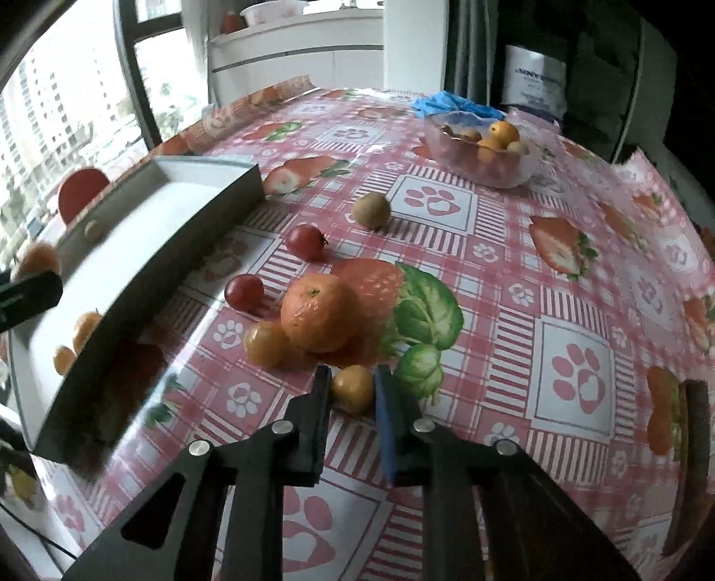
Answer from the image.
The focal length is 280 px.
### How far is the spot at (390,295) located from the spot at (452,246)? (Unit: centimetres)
6.4 cm

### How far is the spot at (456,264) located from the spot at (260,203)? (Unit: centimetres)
17.1 cm

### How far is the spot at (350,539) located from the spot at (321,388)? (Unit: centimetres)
7.2 cm

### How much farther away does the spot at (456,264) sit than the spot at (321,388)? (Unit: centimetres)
7.0 cm

